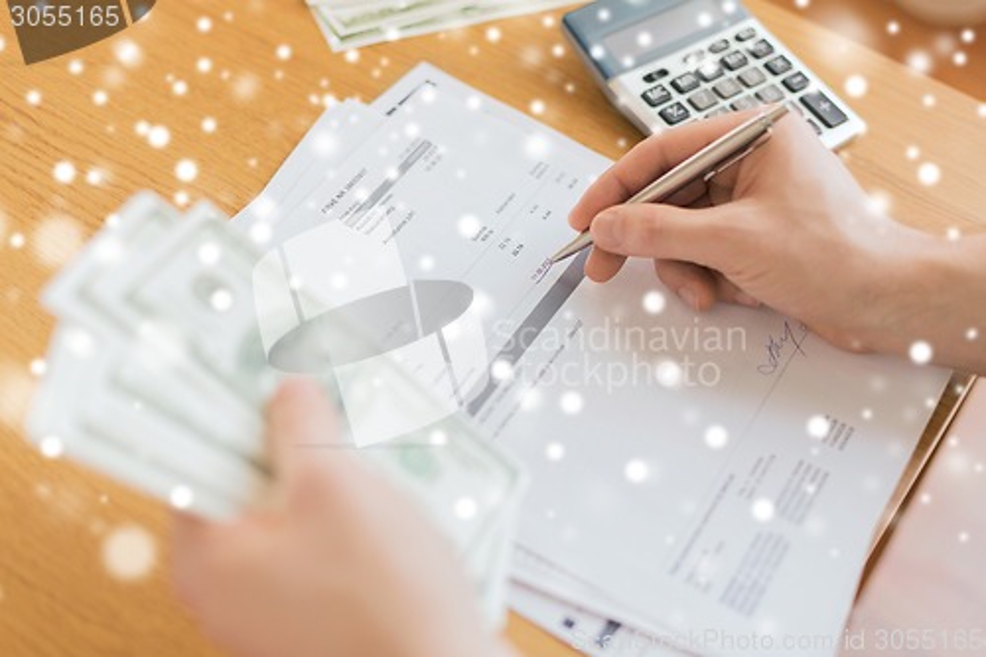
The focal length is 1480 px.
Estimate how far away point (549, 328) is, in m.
0.64
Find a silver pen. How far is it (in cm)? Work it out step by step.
Position in the image: (697, 168)
Edges: (551, 259), (787, 111)
Apparent size = √((787 − 551)² + (259 − 111)²) = 279 px
Physical size ≈ 12.0 cm
Distance from the camera = focal length × physical size / apparent size = 1480 × 12.0 / 279 = 63.7 cm
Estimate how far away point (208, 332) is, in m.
0.51
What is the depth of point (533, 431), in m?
0.60
